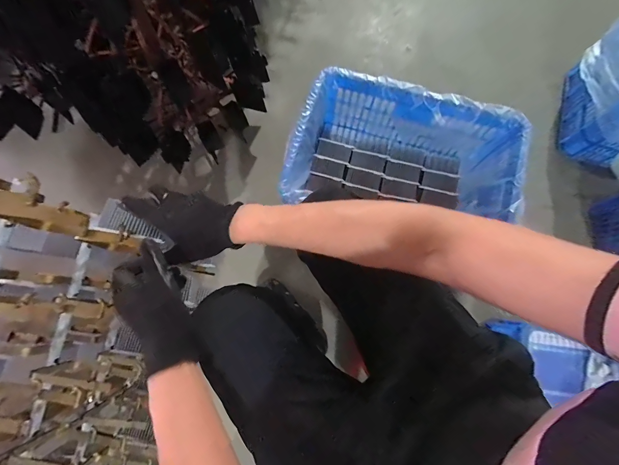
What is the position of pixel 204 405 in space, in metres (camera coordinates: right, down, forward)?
(-0.110, 0.180, 0.321)

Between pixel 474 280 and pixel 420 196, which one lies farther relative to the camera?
pixel 420 196

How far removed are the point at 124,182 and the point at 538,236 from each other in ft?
3.29

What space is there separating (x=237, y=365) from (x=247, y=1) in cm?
75.2

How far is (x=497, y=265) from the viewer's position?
0.28 metres

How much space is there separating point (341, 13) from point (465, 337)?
1063 mm

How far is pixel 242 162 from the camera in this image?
3.094 feet

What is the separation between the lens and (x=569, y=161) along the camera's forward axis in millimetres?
921

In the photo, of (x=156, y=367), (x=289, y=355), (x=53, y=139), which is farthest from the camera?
(x=53, y=139)

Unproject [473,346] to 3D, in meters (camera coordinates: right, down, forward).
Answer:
(0.213, 0.147, 0.404)

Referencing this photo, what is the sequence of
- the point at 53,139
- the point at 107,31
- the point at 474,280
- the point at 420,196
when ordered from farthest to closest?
the point at 53,139 > the point at 420,196 > the point at 107,31 > the point at 474,280

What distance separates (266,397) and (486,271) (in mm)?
286

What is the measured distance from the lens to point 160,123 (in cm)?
76.1

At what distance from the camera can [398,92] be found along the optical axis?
0.69 m

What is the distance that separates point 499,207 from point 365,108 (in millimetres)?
397

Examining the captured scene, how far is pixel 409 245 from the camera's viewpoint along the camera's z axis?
1.084ft

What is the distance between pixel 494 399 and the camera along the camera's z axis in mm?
370

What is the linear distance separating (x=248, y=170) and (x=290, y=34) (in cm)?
55.3

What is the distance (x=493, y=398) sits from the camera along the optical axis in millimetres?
371

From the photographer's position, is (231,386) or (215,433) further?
(231,386)

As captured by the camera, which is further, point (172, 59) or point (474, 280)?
point (172, 59)

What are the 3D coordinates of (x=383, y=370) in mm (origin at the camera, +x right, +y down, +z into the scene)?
(98, 183, 414)

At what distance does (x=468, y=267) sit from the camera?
0.30 metres
